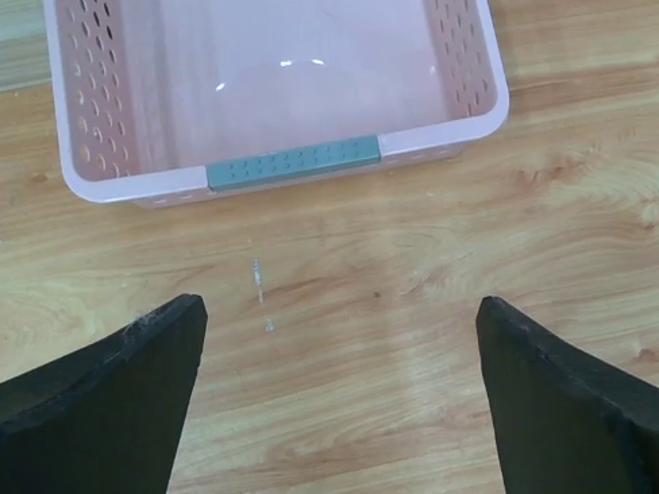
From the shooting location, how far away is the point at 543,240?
1.112 ft

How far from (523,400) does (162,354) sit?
7.3cm

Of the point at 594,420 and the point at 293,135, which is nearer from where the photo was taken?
the point at 594,420

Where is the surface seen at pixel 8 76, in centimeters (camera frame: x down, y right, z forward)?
(-10.0, -18.8, 34.8)

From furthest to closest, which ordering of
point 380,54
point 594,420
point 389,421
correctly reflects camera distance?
point 380,54 → point 389,421 → point 594,420

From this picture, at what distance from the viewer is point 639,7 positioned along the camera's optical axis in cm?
35.6

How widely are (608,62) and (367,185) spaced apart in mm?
172

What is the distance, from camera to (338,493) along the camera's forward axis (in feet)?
1.067

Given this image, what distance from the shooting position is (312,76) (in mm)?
356

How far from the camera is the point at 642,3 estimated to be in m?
0.357

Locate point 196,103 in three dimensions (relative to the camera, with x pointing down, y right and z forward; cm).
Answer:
(-8.8, -8.0, 35.6)

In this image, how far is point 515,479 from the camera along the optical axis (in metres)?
0.115

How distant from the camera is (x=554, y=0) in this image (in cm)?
35.9

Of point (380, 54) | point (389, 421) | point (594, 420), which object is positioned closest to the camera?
point (594, 420)

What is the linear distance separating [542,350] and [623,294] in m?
0.266

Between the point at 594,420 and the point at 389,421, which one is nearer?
the point at 594,420

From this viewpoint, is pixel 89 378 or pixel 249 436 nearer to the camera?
pixel 89 378

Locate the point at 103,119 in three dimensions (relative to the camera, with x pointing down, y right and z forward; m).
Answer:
(-0.067, -0.118, 0.310)

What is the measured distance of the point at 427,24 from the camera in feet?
1.172

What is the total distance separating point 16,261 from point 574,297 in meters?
0.329

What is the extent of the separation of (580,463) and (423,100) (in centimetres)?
29.7

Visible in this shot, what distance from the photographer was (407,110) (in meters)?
0.351

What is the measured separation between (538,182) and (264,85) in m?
0.177
